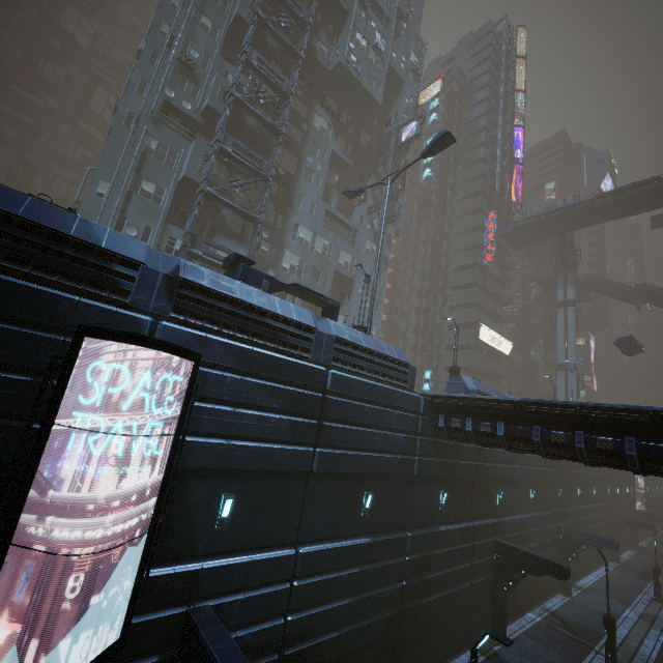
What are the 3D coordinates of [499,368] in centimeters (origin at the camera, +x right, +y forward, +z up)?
(2487, 4897, -543)

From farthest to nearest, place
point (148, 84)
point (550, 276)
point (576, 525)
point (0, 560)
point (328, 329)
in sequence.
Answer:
1. point (550, 276)
2. point (576, 525)
3. point (148, 84)
4. point (328, 329)
5. point (0, 560)

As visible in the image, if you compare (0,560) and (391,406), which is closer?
(0,560)

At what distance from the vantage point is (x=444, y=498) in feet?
54.6

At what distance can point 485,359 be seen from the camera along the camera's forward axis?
1816 inches

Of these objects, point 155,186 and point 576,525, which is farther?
point 576,525

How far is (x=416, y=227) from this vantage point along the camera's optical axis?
57.7 metres

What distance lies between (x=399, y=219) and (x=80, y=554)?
36.2 meters

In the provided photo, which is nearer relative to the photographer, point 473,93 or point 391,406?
point 391,406

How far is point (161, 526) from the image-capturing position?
818 cm

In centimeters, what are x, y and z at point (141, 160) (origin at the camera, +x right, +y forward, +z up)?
(-1251, 2181, 1128)

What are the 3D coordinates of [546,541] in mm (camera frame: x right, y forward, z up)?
(16079, 24797, -15692)

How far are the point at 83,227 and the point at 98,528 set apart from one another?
23.7 feet

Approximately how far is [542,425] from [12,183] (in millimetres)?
59714

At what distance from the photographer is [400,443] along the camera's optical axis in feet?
47.9

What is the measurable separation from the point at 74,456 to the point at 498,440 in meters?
14.3

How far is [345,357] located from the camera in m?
13.3

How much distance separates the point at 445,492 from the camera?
16.8 metres

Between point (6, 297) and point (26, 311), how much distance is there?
1.31 feet

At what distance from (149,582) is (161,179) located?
75.5ft

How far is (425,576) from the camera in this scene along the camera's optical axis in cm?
1507

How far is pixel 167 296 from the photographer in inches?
359

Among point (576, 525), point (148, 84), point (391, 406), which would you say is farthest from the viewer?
point (576, 525)
